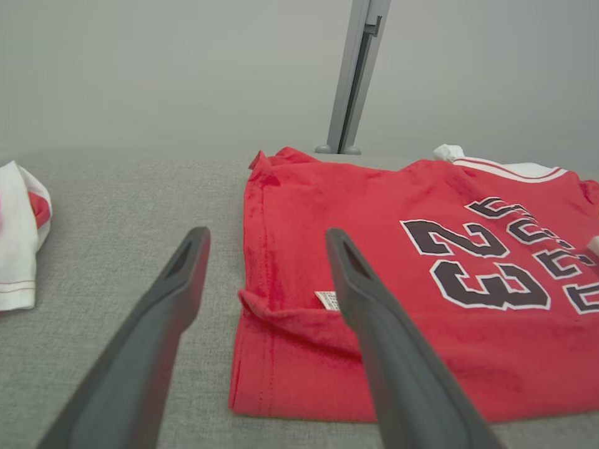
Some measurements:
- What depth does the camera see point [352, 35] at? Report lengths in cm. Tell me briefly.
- The camera depth at point [352, 35] is 57.2 cm.
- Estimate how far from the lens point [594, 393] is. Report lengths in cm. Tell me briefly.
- The camera is separated from point [594, 393] by 17.2 cm.
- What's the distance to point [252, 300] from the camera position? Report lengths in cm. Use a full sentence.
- From the viewpoint of this photo, point [252, 300] is 16.1 cm away.
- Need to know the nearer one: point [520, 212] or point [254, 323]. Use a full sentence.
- Comparing how far point [520, 212] and point [254, 323] are from the camera, the nearer is point [254, 323].
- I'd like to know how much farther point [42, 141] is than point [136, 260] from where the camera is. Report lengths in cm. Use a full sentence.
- Subtracting the depth of point [136, 260] from that of point [42, 141] gives 43.9 cm.
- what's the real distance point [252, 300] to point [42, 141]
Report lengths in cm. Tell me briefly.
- Between point [252, 300] and point [42, 141], the distance is 79.7 cm.
